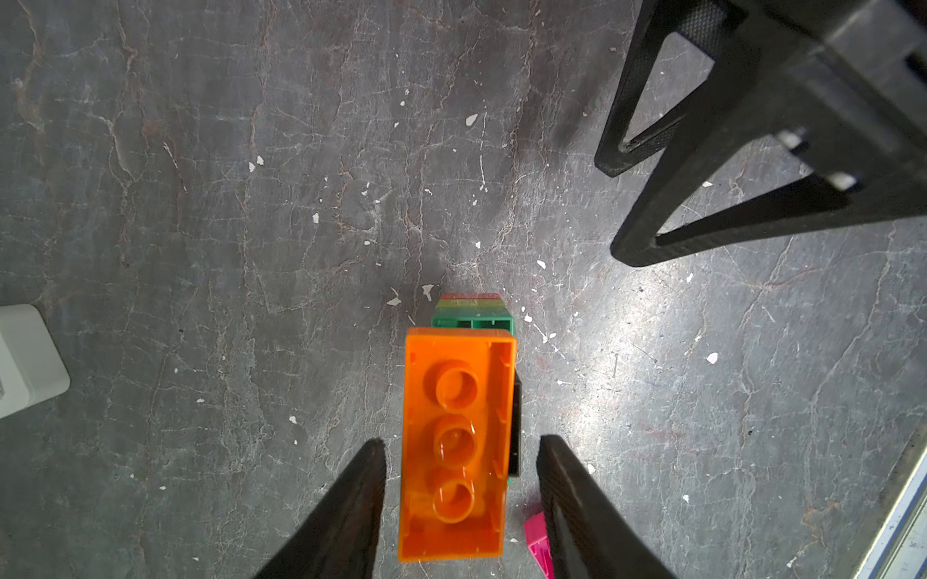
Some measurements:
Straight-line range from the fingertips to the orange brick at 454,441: 1.0 centimetres.
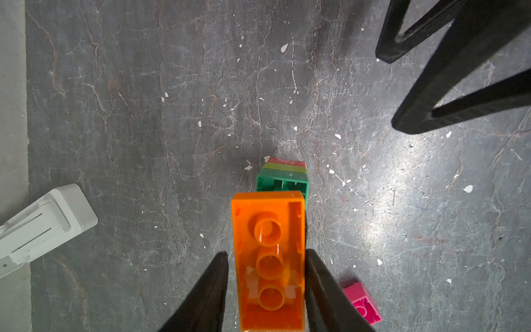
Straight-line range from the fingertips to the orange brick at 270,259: 1.1 centimetres.
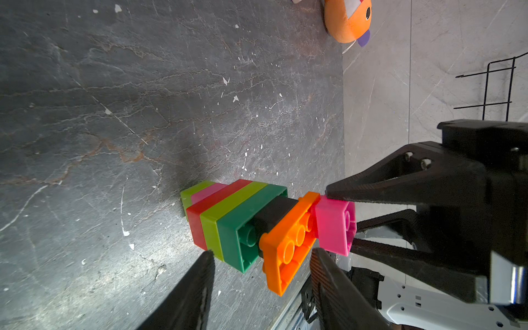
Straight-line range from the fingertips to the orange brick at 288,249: 1.5 centimetres.
